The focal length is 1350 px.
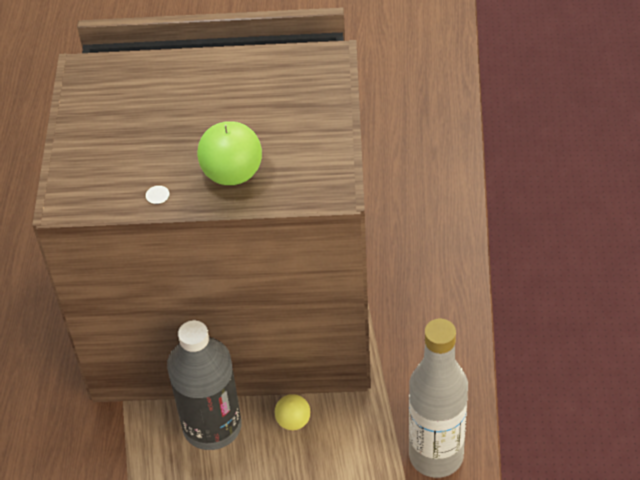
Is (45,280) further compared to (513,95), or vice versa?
(513,95)

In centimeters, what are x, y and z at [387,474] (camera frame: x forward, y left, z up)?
(148.0, -7.4, -25.6)

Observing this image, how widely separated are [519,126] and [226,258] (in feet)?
5.022

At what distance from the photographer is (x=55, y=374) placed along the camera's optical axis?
158.6 centimetres

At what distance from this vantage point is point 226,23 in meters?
1.520

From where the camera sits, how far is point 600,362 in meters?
2.405

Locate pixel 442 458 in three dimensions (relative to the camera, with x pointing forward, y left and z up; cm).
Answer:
(144.4, -13.1, -23.3)

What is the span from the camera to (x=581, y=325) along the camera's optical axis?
2458mm

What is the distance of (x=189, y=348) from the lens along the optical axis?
139.2 centimetres

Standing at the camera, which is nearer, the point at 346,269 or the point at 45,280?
the point at 346,269

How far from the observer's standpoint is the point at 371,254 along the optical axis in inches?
66.06

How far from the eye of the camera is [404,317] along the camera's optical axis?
63.54 inches

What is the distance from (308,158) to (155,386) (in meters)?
0.350

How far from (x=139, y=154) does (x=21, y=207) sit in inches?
17.10

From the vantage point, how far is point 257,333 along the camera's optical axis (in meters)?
1.460

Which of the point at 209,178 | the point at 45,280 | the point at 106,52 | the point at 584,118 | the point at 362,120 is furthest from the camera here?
the point at 584,118

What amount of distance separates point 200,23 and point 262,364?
1.272ft
